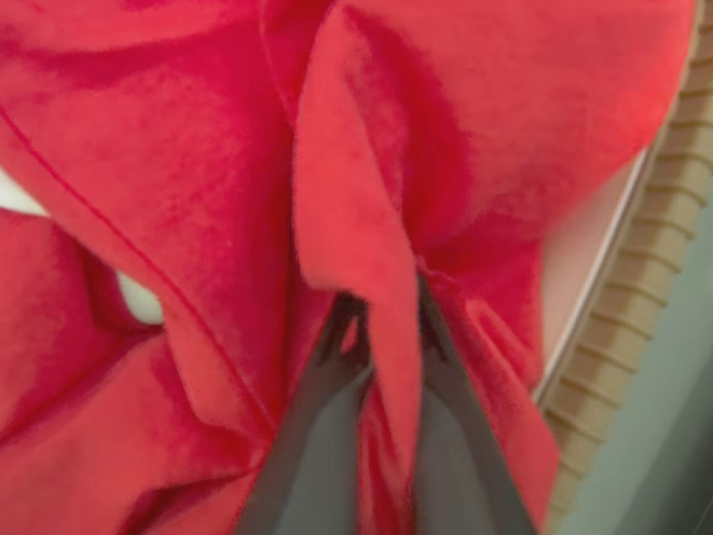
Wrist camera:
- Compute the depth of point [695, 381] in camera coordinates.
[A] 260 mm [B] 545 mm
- [A] 260 mm
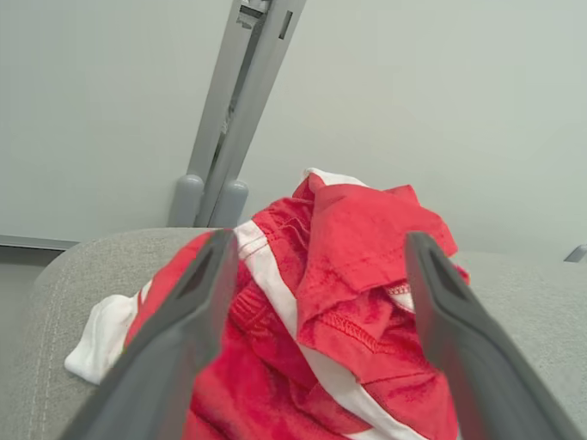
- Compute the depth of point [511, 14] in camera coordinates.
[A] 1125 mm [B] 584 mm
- [B] 584 mm
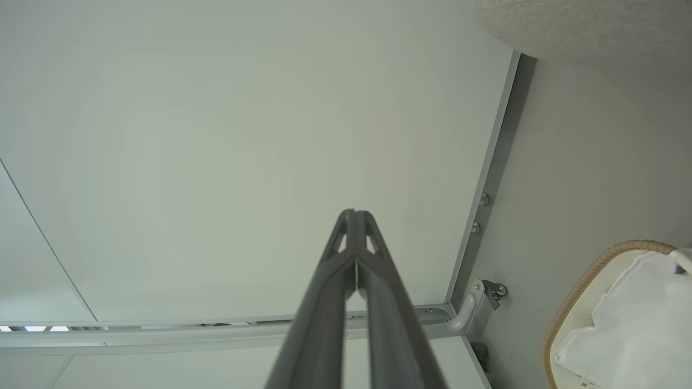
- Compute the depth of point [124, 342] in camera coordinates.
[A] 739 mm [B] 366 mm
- [A] 739 mm
